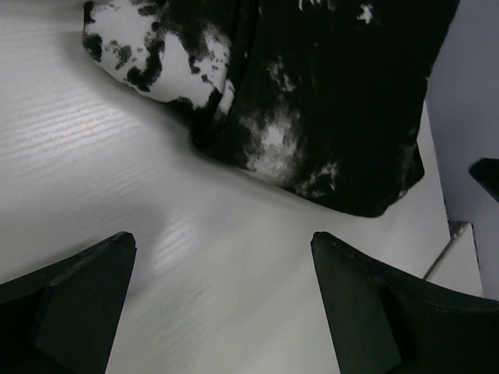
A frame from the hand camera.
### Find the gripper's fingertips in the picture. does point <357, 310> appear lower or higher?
Lower

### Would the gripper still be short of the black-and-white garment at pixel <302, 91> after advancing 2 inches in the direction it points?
Yes

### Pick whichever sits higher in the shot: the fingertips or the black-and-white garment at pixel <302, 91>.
The black-and-white garment at pixel <302, 91>

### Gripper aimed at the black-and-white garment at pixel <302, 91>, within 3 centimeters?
No

